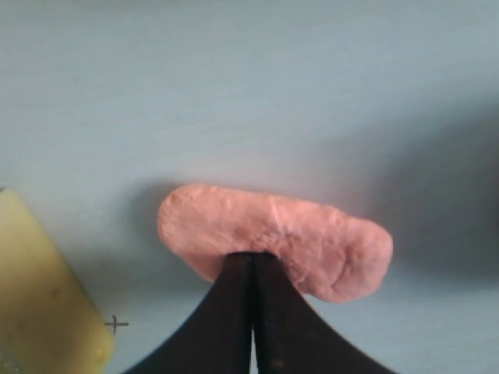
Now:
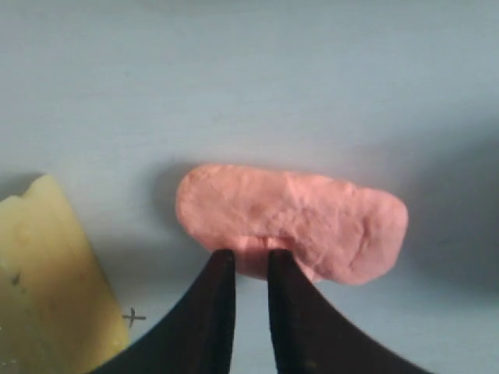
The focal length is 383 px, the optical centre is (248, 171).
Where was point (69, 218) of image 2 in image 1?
[37, 235]
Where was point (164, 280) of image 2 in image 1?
[144, 288]
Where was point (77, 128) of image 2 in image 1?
[35, 140]
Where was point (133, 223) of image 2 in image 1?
[106, 234]
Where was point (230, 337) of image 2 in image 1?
on the gripper
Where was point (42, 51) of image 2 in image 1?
out of view
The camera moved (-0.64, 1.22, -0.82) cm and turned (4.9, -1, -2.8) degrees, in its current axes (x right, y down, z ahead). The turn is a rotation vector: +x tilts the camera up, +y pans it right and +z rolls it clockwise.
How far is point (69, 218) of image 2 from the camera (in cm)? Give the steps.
Match in image 1: (37, 235)
Lens distortion: small
With the camera's turn undone = (37, 235) rotated by (-4.9, 1, 2.8) degrees = (38, 258)
Disparity in y = 258 − 218 = 40 px
Pixels from centre = 258 − 171 = 87 px
Depth = (focal length × move down − pixels from centre × move ahead) ÷ disparity = (383 × 1.22 − 87 × (-0.82)) ÷ 40 = (467.26 − (-71.34)) ÷ 40 = 538.6 ÷ 40 = 13.5 cm
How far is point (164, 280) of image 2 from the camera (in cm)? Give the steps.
Match in image 1: (144, 288)
Lens distortion: small
With the camera's turn undone = (144, 288) rotated by (-4.9, 1, 2.8) degrees = (142, 319)
Disparity in y = 319 − 280 = 39 px
Pixels from centre = 319 − 171 = 148 px
Depth = (focal length × move down − pixels from centre × move ahead) ÷ disparity = (383 × 1.22 − 148 × (-0.82)) ÷ 39 = (467.26 − (-121.36)) ÷ 39 = 588.62 ÷ 39 = 15.1 cm
